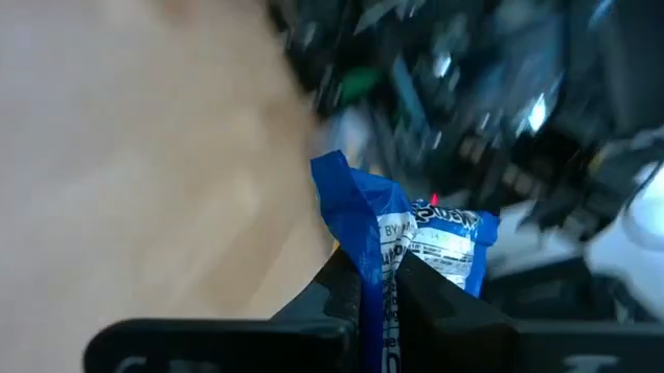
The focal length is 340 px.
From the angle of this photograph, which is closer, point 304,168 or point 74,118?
point 74,118

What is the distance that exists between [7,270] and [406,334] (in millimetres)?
171

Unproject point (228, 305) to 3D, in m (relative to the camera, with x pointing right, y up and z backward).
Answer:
(-0.080, -0.092, -0.259)

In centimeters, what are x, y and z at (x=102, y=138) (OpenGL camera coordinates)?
(-14.0, 2.9, -20.7)

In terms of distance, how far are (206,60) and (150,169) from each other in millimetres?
161

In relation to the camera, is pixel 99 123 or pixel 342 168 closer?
pixel 342 168

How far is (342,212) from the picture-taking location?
9.2 cm

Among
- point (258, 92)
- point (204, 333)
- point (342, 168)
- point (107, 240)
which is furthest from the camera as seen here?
point (258, 92)

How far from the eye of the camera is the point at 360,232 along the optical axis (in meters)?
0.088

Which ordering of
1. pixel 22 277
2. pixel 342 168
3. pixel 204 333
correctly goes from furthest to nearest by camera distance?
pixel 22 277 > pixel 342 168 > pixel 204 333

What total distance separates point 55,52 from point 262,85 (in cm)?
26.5

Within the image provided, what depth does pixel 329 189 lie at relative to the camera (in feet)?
0.310

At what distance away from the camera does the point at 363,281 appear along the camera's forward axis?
0.077m

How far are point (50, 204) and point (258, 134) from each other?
9.55 inches

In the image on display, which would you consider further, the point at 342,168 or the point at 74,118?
the point at 74,118

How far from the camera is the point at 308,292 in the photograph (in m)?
0.069

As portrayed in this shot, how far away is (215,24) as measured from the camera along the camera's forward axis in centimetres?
38.2

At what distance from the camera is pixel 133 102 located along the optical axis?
9.41 inches

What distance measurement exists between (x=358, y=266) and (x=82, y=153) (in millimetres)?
190

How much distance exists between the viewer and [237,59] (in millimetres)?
406

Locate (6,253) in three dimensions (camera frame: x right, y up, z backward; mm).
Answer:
(-141, -29, -146)

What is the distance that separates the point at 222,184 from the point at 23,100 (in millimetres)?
148

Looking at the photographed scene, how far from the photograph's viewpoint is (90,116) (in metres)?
0.205
